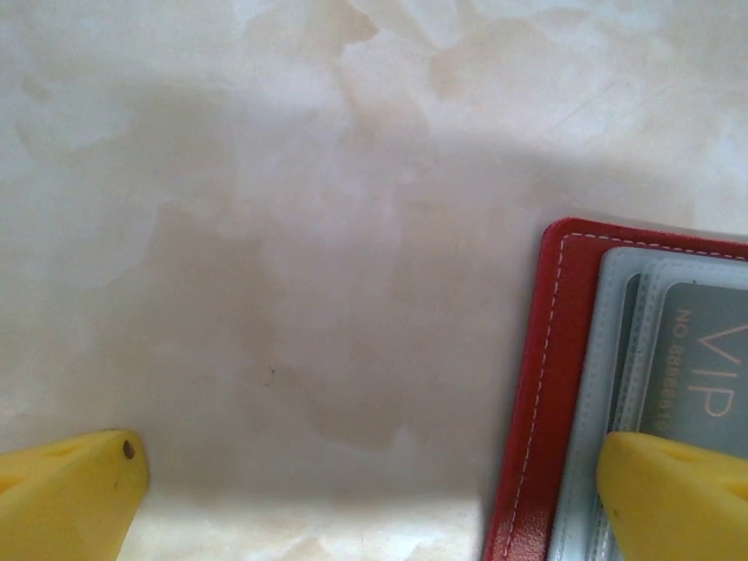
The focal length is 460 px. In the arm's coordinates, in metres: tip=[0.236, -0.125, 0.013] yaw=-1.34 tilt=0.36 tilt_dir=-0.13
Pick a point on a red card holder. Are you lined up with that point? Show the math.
Red card holder: pixel (575, 244)
Spot straight below the gripper: (367, 442)
Gap right in the picture ≈ 0.041 m
Gap up in the picture ≈ 0.043 m
Picture right, in the arm's axes = (cos(yaw), sin(yaw)) = (cos(-1.34), sin(-1.34)) = (0.229, -0.973)
Picture up, in the arm's axes = (-sin(yaw), cos(yaw)) = (0.973, 0.229)
Move = gap right × picture right + gap up × picture up = 0.041 × (0.229, -0.973) + 0.043 × (0.973, 0.229) = (0.051, -0.030) m
Goal = tip + move = (0.236, -0.125) + (0.051, -0.030) = (0.287, -0.155) m
Distance to move = √(0.051² + (-0.030)²) = 0.059 m
Lined up (within 0.02 m)? 0.059 ≥ 0.02, so no
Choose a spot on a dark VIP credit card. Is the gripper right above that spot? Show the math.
Dark VIP credit card: pixel (697, 390)
Spot straight below the gripper: (367, 442)
Gap right in the picture ≈ 0.063 m
Gap up in the picture ≈ 0.014 m
Picture right, in the arm's axes = (cos(yaw), sin(yaw)) = (cos(-1.34), sin(-1.34)) = (0.229, -0.973)
Picture up, in the arm's axes = (-sin(yaw), cos(yaw)) = (0.973, 0.229)
Move = gap right × picture right + gap up × picture up = 0.063 × (0.229, -0.973) + 0.014 × (0.973, 0.229) = (0.028, -0.058) m
Goal = tip + move = (0.236, -0.125) + (0.028, -0.058) = (0.264, -0.183) m
Distance to move = √(0.028² + (-0.058)²) = 0.064 m
Lined up (within 0.02 m)? 0.064 ≥ 0.02, so no
